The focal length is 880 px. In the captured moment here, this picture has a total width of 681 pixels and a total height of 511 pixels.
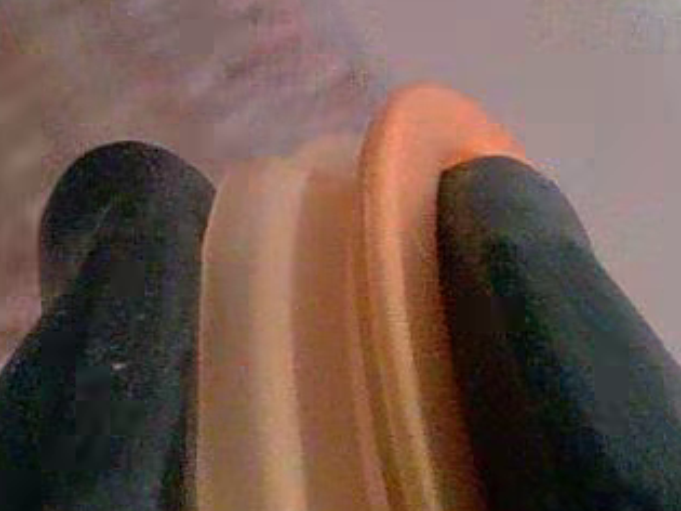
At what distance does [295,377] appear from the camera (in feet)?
0.23

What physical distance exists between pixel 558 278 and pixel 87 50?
777 mm

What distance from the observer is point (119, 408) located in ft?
0.19

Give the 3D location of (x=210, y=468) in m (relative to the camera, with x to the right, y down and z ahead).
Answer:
(-0.010, 0.016, 0.066)

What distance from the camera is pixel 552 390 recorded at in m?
0.06

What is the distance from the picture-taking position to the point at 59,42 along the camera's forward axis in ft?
2.56

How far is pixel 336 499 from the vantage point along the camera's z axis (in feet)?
0.21

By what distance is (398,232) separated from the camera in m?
0.08

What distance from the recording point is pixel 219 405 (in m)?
0.07

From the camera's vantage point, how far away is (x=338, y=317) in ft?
0.24

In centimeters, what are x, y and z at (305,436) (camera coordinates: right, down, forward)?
(-0.3, 1.3, 6.7)

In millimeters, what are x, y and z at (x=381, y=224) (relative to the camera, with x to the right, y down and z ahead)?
(3, -3, 76)

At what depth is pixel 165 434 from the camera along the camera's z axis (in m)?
0.06
